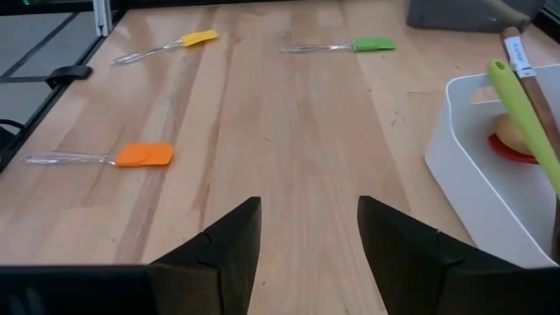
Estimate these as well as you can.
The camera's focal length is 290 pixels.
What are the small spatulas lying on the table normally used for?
Spreading, scraping or mixing food
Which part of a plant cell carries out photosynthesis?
The chloroplast
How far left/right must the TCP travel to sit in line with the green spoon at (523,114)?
right by 18.0 cm
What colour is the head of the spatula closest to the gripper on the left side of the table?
The head of that spatula is orange.
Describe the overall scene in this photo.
Three small spatulas with clear handles lie spread out on a wooden tabletop. A bin at the right holds a few items, including long-handled ones that stick out over its edge. Two dark gripper fingers reach in from the bottom of the view.
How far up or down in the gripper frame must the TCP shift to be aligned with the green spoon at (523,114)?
up by 1.2 cm
